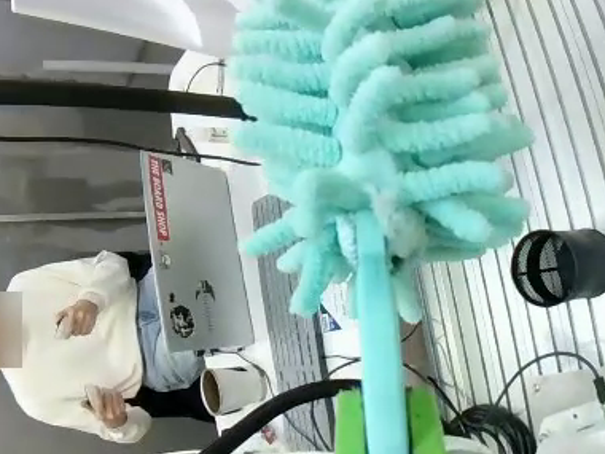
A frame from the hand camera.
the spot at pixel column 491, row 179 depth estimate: 15 centimeters
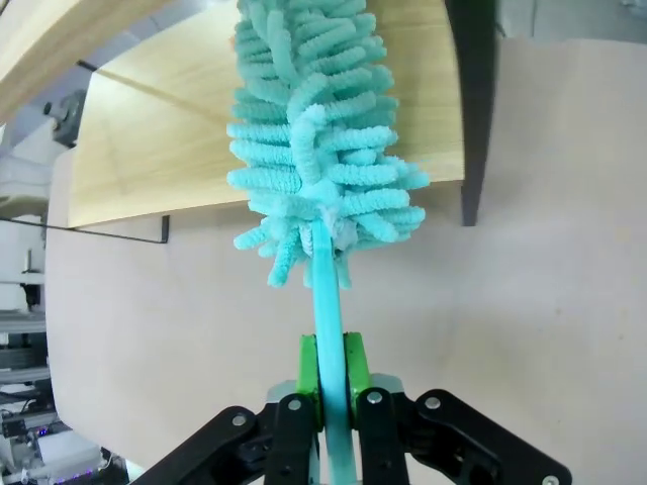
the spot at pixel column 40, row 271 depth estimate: 223 centimeters
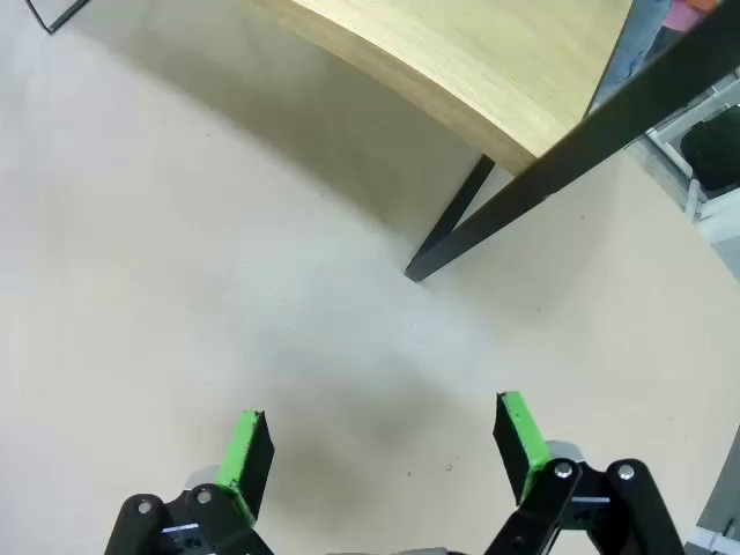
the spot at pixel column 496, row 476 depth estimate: 25 centimeters
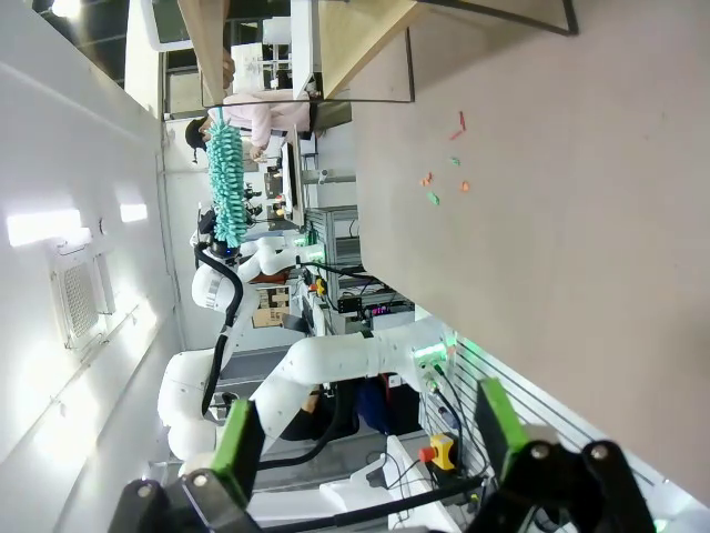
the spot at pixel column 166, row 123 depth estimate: 528 centimeters
